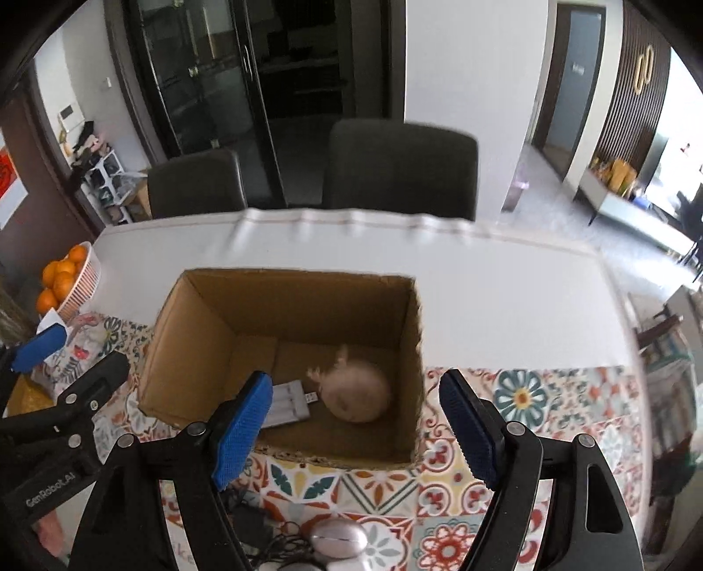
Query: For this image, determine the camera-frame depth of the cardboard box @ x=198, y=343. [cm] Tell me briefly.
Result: 26.9 cm or so.
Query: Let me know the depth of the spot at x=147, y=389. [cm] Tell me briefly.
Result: Roughly 17.8 cm from the viewpoint.
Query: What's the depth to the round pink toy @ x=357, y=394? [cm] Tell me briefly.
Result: 26.0 cm from the camera.
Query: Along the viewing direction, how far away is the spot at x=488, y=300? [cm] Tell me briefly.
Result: Close to 38.5 cm.
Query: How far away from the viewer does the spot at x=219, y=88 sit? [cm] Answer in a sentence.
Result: It's about 97.9 cm away.
